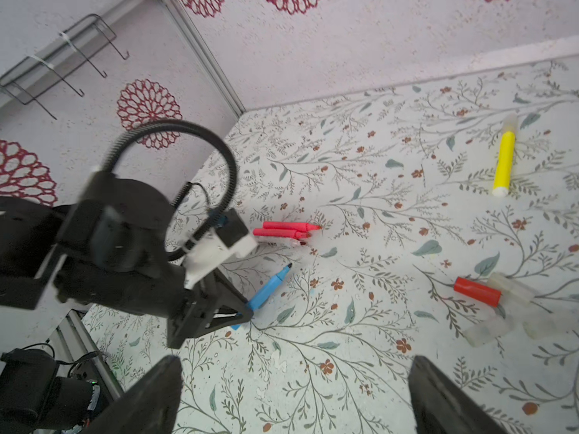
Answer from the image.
If the yellow pen seen at (x=502, y=183) were stacked directly on top of the blue pen seen at (x=268, y=288), which way would the yellow pen seen at (x=502, y=183) have to shift sideways in the image: left or right?
Left.
Asked which side of the red cap seen at (x=473, y=290) the white pen seen at (x=276, y=242) is on, which answer would be a lie, left or right?
Right.
Answer false or true: the blue pen seen at (x=268, y=288) is to the right of the red cap seen at (x=473, y=290).
False.
Suppose a toss meant for the yellow pen seen at (x=502, y=183) hit the white pen seen at (x=276, y=242) instead. Did it go wide to the left or right of the target, as seen by the camera?
Left.
